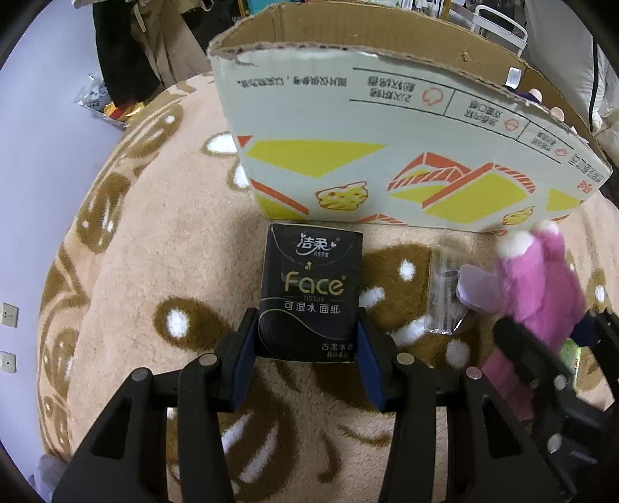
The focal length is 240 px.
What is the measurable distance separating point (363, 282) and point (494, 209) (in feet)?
0.324

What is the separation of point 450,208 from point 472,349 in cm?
9.4

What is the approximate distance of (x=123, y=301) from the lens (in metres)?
0.143

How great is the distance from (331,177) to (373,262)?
63mm

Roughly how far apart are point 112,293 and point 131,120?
0.916 m

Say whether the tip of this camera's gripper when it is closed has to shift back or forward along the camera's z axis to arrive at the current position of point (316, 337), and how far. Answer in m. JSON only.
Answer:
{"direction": "back", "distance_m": 0.029}

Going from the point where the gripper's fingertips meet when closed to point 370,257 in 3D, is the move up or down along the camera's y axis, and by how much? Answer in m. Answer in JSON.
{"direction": "up", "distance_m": 0.032}

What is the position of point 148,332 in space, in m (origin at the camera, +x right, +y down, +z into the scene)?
(-0.109, 0.055, 0.133)

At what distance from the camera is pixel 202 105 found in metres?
0.221

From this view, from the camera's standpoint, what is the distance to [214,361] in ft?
0.248

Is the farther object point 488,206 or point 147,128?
point 147,128

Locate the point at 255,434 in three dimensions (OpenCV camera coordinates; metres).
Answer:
(-0.031, 0.111, 0.112)

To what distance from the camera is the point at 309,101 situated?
0.229 feet

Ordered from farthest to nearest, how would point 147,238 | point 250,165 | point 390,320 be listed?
point 147,238 > point 390,320 > point 250,165

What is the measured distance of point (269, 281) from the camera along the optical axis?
0.349 ft

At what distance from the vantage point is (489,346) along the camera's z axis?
11.9 centimetres

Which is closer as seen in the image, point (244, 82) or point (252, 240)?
point (244, 82)

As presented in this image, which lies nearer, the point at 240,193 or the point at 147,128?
the point at 240,193

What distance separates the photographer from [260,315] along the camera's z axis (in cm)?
10.4

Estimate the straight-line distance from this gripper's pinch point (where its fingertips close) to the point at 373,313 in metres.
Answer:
0.041

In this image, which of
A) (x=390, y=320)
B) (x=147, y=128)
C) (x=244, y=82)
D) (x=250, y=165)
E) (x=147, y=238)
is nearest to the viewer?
(x=244, y=82)

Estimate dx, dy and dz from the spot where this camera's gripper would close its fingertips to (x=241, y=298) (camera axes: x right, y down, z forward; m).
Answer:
(-0.038, -0.007, 0.007)

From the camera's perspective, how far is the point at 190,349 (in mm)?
128

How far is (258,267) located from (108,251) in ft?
0.521

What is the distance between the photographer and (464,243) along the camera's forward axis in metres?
0.145

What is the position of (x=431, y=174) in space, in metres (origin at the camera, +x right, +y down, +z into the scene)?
(0.059, -0.037, 0.098)

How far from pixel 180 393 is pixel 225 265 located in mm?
96
